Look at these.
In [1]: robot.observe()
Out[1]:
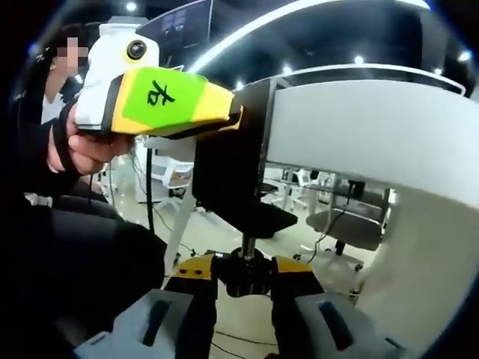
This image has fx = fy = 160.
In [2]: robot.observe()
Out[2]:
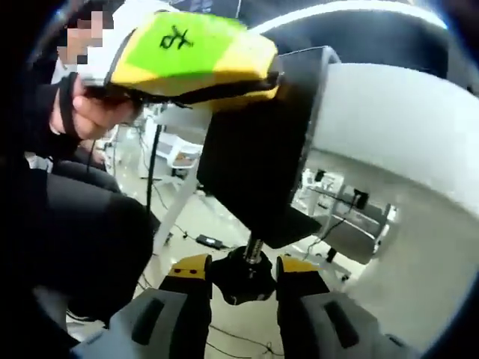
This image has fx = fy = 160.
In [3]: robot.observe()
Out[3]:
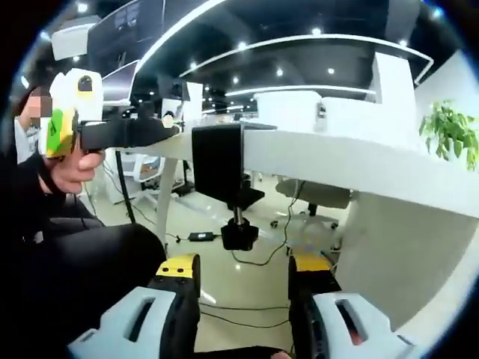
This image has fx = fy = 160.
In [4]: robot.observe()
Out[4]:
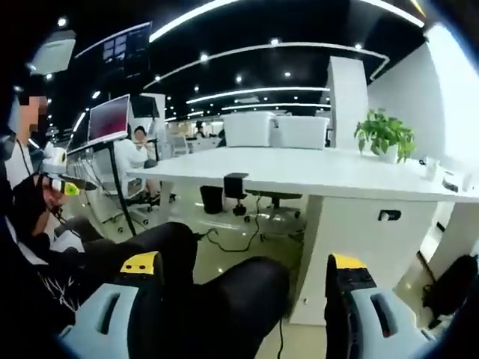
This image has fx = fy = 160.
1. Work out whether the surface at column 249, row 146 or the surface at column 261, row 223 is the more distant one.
the surface at column 261, row 223
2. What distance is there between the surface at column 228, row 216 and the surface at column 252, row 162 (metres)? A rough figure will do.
1.16 meters
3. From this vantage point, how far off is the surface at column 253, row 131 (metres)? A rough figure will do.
1.20 meters
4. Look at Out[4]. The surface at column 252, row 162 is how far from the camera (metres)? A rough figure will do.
0.59 meters
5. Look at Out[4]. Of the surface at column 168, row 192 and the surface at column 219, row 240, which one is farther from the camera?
the surface at column 219, row 240
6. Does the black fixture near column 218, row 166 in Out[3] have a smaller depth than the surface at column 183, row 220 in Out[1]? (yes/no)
yes
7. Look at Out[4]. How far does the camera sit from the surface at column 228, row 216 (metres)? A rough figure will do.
1.64 meters
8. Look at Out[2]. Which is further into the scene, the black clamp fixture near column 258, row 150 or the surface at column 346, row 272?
the surface at column 346, row 272
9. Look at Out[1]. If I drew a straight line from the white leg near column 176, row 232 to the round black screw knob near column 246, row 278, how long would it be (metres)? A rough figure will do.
0.69 meters
